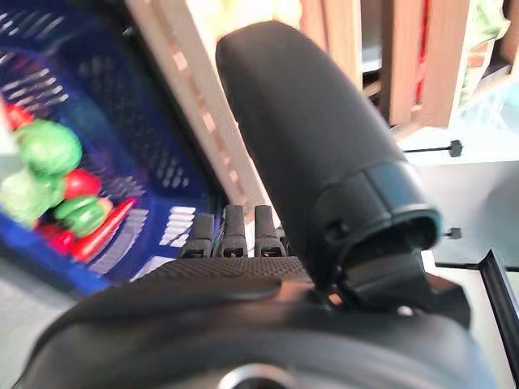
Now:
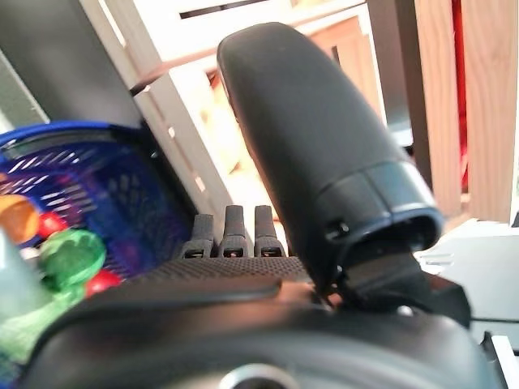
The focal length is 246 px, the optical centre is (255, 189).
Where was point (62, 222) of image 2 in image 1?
[29, 116]
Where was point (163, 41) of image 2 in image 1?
out of view
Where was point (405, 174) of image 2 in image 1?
on the gripper
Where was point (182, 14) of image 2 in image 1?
out of view
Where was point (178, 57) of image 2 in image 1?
out of view
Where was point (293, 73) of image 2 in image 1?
moved
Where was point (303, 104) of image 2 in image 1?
moved
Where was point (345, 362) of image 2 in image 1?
on the gripper
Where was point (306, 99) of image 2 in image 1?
moved
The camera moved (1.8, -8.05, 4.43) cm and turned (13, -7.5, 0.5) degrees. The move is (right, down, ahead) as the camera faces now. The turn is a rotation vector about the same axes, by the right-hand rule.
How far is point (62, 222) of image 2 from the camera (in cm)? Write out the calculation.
In image 1: (29, 116)
Lens distortion: small
With the camera's turn undone = (29, 116) rotated by (-13, 7.5, -0.5) degrees = (89, 180)
Shift in y = 180 - 222 = -42 px
Pixels from centre = 180 - 189 = -9 px
Depth = (focal length * move down - pixels from centre * move ahead) / shift = (246 * (-8.05) - (-9) * 4.43) / (-42) = (-1980.3 - (-39.87)) / (-42) = -1940.43 / (-42) = 46.2 cm
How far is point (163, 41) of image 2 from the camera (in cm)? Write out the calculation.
In image 1: out of view, so can't triangulate
Estimated depth ~ 21.8 cm
